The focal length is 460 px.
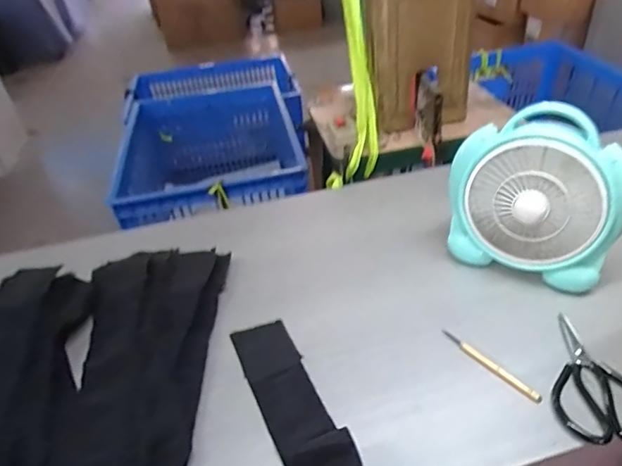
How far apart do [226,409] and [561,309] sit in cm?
47.3

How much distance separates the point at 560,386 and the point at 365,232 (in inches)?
14.30

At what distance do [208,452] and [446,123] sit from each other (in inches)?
31.60

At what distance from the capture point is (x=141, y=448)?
0.521 m

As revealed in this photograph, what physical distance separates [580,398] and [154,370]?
1.668 ft

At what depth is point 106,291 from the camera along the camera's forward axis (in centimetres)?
71.9

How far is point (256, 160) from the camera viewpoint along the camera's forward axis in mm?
2198

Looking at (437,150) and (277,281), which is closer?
(277,281)

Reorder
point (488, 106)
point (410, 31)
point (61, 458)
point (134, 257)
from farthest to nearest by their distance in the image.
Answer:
point (488, 106)
point (410, 31)
point (134, 257)
point (61, 458)

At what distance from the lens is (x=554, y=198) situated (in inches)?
23.45

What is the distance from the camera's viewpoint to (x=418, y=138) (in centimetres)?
101.2

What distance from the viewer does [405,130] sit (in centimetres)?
106.4

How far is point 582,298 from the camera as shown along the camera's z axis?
63.3 centimetres

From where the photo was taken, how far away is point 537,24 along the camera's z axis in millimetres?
2277

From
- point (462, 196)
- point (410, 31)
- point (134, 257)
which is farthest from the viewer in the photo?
point (410, 31)

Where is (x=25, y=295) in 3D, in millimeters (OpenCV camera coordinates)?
(-410, 90, 702)

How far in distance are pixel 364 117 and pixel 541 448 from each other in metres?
0.723

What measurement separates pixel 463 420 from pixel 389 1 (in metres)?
0.774

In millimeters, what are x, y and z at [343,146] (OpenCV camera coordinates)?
(71, -186, 991)

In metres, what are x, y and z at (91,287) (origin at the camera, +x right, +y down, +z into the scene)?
(-0.334, 0.083, 0.734)

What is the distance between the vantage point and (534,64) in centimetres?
184.8

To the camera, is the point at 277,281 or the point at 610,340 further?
the point at 277,281
